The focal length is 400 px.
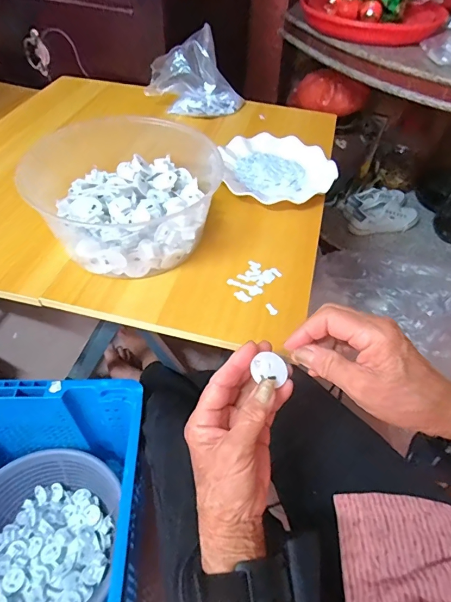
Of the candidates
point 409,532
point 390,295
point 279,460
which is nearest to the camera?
point 409,532

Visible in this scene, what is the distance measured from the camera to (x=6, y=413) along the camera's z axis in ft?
2.236

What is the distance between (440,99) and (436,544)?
867 mm

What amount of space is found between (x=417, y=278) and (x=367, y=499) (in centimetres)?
63.0

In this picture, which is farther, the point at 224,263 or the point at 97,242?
the point at 224,263

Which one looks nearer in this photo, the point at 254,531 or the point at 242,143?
the point at 254,531

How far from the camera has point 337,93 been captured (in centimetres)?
116.5

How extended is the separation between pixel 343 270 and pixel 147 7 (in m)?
0.753

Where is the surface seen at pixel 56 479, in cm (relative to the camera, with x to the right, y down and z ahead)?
(-33.6, 35.6, 80.2)

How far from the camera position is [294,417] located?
518 millimetres

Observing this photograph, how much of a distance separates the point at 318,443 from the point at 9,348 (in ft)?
2.875

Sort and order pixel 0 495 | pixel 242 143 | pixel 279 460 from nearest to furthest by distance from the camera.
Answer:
pixel 279 460 → pixel 242 143 → pixel 0 495

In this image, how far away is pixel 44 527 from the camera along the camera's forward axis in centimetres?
73.4

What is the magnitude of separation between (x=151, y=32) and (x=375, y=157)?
990 millimetres

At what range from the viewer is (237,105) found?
2.607 feet

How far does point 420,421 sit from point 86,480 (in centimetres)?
71.9

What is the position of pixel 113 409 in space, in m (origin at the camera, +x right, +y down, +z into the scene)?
(-0.187, 0.181, 0.672)

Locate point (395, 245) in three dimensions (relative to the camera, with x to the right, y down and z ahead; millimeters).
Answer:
(549, -179, 1296)

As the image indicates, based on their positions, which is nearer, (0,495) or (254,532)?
(254,532)

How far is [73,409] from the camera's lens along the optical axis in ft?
2.218

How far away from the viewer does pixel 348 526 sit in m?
0.435

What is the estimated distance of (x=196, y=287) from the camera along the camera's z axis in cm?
48.1

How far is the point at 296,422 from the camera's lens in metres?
0.516
